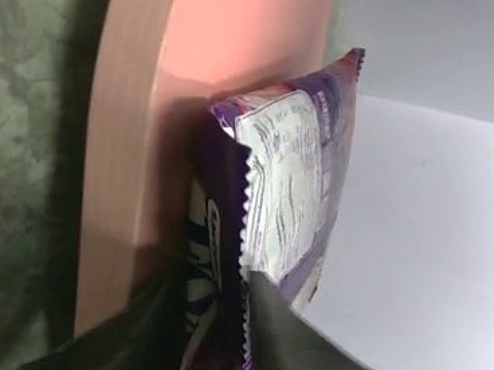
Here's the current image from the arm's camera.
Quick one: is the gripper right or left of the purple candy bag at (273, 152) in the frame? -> left
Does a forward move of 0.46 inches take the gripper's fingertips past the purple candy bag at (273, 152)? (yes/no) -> no
